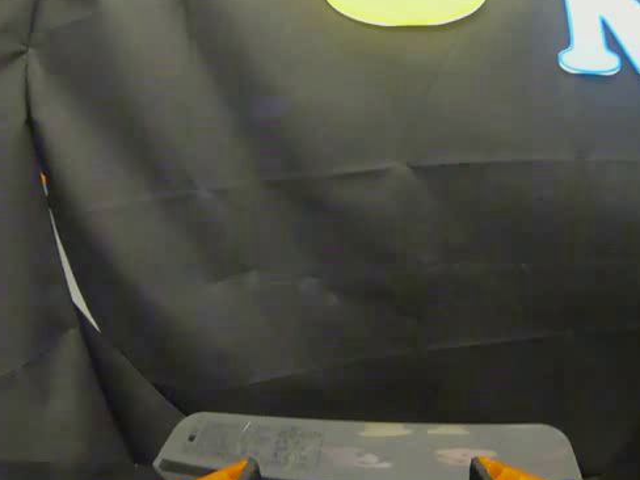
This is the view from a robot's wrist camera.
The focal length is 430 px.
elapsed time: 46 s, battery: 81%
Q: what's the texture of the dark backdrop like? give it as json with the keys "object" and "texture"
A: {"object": "dark backdrop", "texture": "wrinkled and creased"}
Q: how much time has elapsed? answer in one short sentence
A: 46 seconds have elapsed.
Q: 200 centimeters: is point (x=172, y=340) farther than that from the camera? (yes/no)
A: No
Q: distance camera point (x=122, y=46)
Report lengths in cm. Reply in plain English.
A: 57 centimeters from the camera.
Q: So which is further, point (x=129, y=399) or the spot at (x=365, y=451)? Reply in plain English.
A: I'd go with point (x=129, y=399).
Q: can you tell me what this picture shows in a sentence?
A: a wrinkled black sheet hangs behind a long grey object with rounded corners, with orange-tipped gripper fingers at the bottom edge and parts of a yellow shape and a blue and white letter-like cutout at the top.
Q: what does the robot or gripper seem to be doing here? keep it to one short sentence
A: it's hard to tell, but the gripper seems to be over or approaching a long grey object in front of a dark backdrop.
